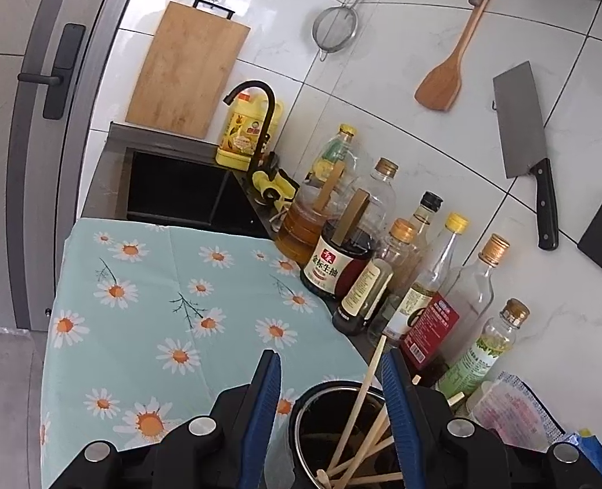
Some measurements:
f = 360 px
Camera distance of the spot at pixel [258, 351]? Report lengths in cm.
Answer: Around 44.9 cm.
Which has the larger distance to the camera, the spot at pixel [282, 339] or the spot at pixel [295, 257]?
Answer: The spot at pixel [295, 257].
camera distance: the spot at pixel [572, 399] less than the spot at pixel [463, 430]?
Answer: No.
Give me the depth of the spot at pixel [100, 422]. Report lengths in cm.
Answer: Around 27.1 cm.
